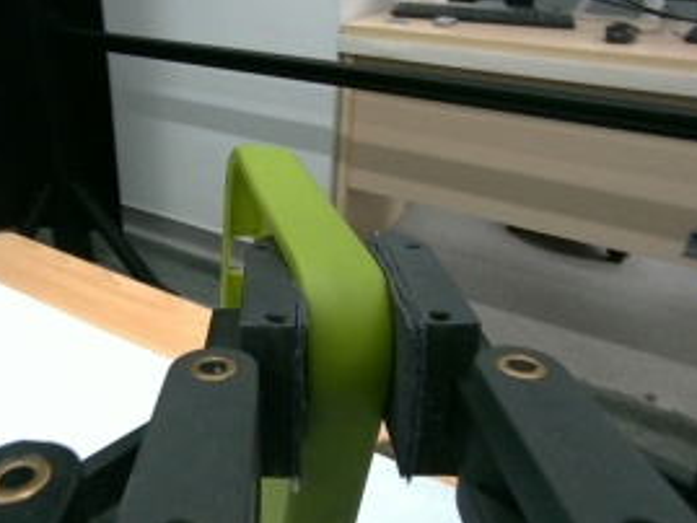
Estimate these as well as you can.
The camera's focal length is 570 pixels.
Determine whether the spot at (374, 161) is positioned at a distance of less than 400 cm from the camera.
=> Yep
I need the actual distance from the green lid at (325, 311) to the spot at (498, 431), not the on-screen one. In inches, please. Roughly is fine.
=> About 1 in apart.
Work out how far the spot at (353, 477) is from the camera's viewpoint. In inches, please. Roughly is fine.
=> Depth: 4 in.
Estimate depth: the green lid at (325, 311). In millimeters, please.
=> Around 83 mm.
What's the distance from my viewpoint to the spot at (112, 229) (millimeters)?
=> It's about 1569 mm away.
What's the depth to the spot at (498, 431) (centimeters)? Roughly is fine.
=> I'd say 7 cm.
